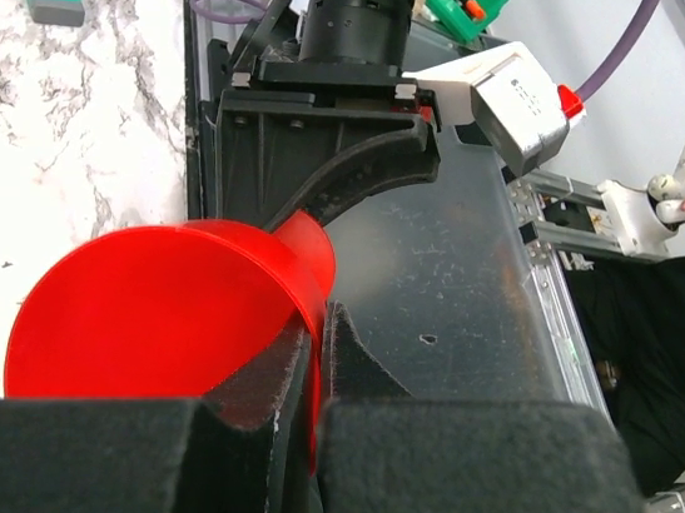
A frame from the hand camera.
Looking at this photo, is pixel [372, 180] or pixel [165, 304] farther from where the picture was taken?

Pixel [372, 180].

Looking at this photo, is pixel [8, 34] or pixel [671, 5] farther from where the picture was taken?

Pixel [671, 5].

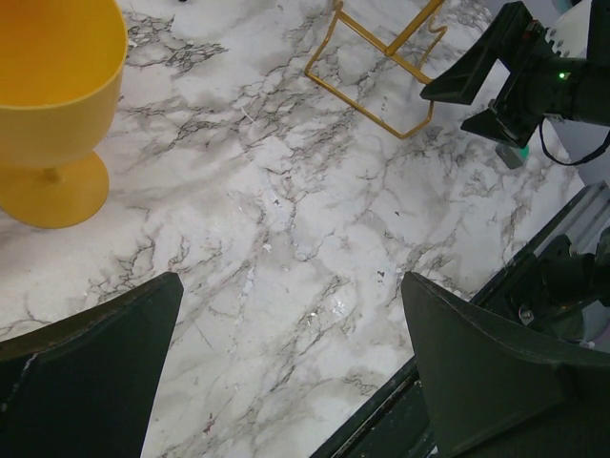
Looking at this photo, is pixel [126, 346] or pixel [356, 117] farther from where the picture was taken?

Pixel [356, 117].

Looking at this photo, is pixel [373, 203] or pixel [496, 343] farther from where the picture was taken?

Pixel [373, 203].

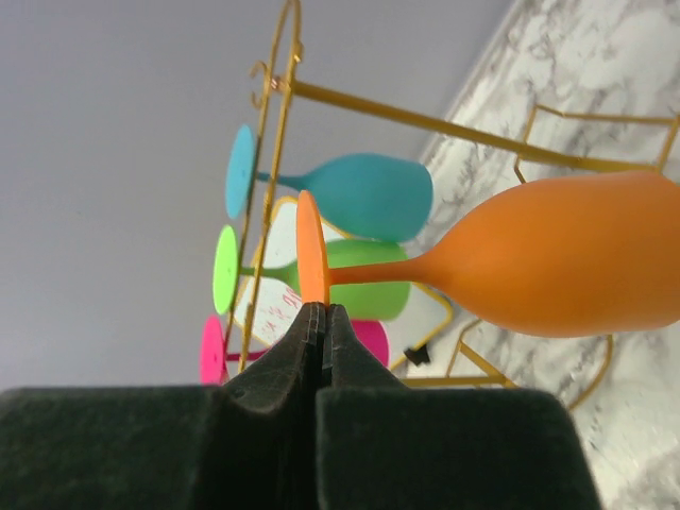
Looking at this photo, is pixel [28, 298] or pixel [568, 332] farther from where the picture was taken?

Pixel [28, 298].

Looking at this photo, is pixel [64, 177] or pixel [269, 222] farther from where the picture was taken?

Pixel [64, 177].

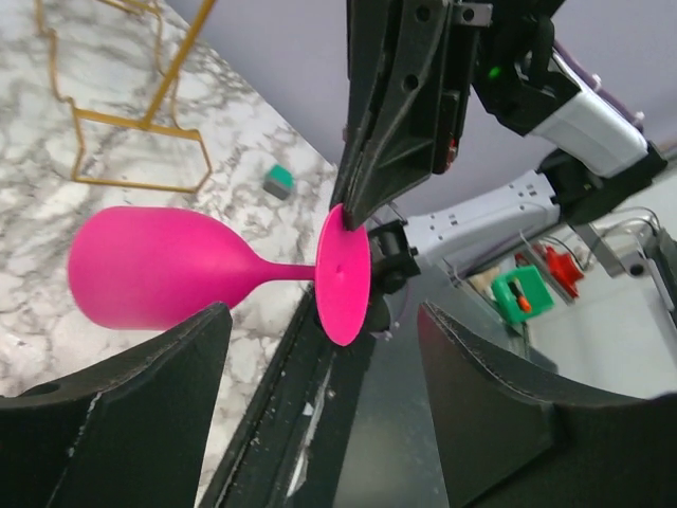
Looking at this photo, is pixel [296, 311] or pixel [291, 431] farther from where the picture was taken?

Pixel [296, 311].

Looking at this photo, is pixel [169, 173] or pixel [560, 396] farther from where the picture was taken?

Pixel [169, 173].

